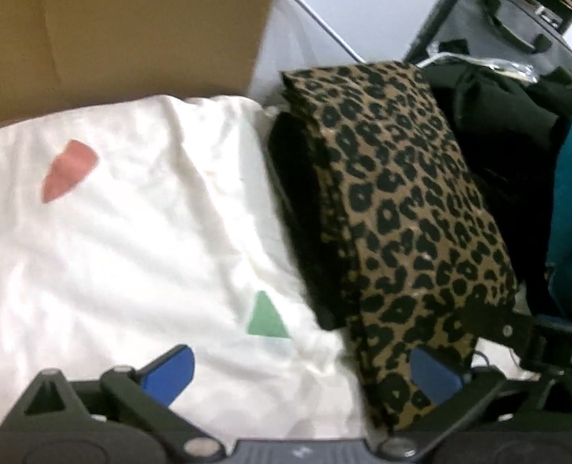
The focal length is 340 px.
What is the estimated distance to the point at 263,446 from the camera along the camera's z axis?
5.7cm

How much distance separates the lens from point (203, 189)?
0.305 metres

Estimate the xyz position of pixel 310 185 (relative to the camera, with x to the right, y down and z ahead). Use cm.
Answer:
(2.2, -4.4, 30.9)

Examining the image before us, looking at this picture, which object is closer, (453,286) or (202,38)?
(453,286)

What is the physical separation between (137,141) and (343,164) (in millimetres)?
213

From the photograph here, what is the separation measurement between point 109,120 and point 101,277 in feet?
0.627

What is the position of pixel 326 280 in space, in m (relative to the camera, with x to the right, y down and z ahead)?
(0.034, 0.041, 0.278)

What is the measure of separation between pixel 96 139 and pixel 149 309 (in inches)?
8.01

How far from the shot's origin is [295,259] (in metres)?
0.289

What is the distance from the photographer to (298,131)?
327 millimetres

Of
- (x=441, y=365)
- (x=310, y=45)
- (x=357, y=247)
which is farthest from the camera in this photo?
(x=310, y=45)

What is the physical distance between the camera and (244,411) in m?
0.209

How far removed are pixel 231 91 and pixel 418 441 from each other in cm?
40.6

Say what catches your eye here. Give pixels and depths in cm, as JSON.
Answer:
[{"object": "cardboard box", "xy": [100, 26], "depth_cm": 27.3}, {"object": "folded leopard-print garment", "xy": [400, 221], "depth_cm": 26.1}, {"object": "white sheet", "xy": [122, 230], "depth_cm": 26.9}, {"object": "dark garment", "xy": [500, 153], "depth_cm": 38.9}]

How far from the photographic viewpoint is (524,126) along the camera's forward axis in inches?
14.15

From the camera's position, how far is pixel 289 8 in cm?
31.8

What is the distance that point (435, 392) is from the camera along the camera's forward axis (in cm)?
9.9

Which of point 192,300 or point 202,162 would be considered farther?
point 202,162
